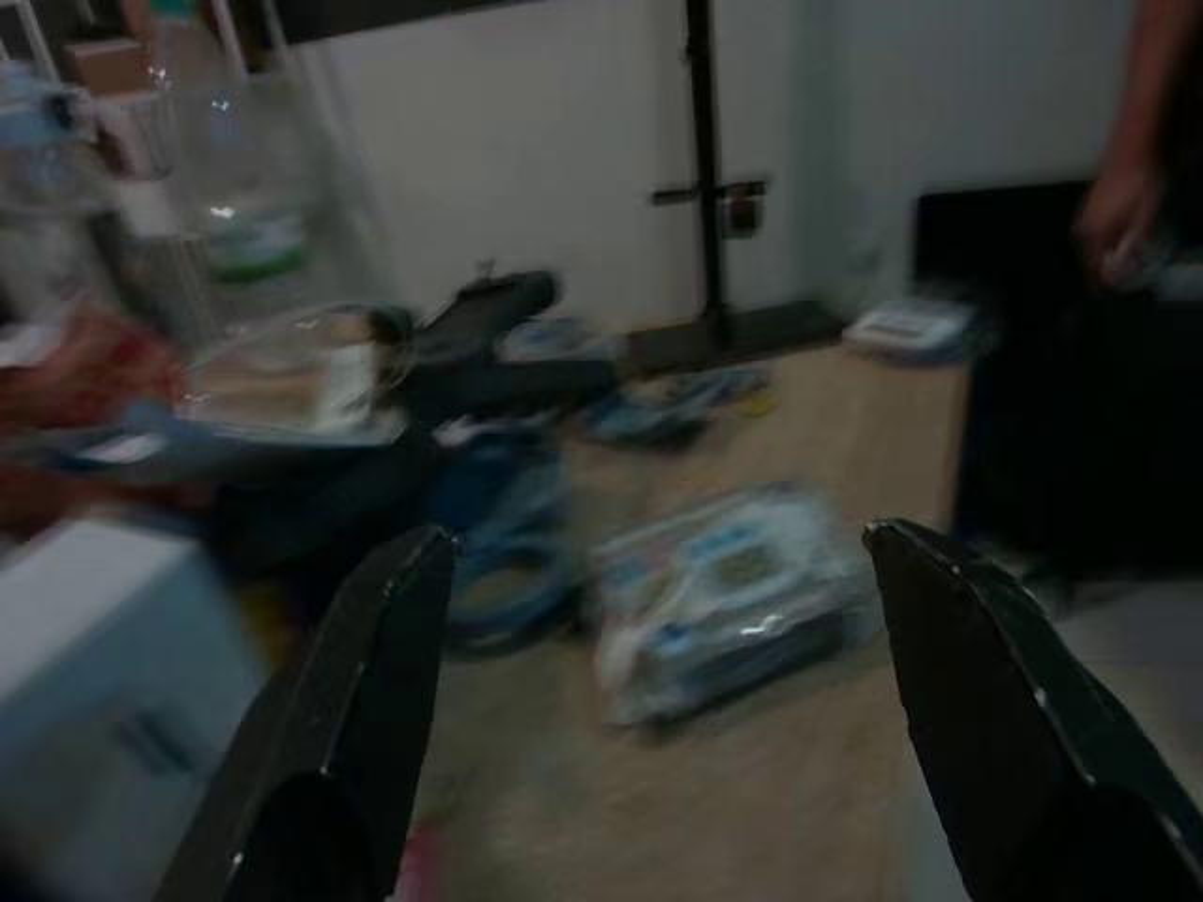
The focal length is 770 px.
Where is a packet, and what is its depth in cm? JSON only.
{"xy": [724, 592], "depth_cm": 28.0}
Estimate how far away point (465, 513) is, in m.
0.367
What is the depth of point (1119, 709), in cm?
6.9
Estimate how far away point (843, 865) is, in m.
0.205
